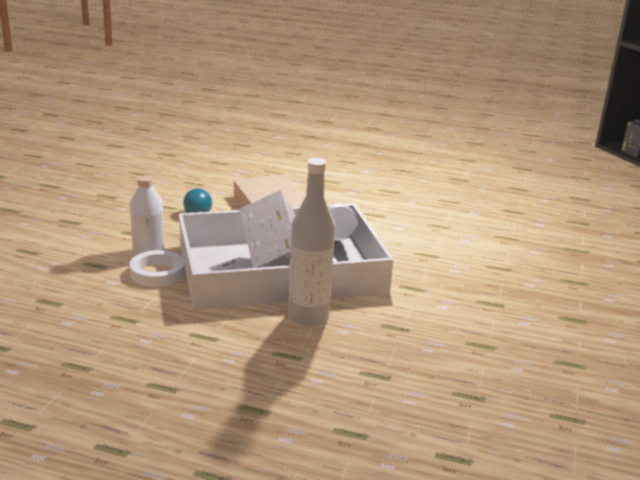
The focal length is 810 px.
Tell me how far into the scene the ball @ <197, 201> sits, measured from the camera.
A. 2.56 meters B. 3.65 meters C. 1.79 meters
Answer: C
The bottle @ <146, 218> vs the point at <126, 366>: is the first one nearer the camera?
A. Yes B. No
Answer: B
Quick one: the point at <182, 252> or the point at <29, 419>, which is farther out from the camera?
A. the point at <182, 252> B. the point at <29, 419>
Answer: A
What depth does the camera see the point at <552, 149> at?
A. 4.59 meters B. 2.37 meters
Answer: B
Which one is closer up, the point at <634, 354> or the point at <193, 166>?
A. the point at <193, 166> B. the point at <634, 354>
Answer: B
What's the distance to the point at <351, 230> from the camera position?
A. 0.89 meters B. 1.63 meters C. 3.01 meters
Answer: B
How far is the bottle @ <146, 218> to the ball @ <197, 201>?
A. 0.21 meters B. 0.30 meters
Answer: A
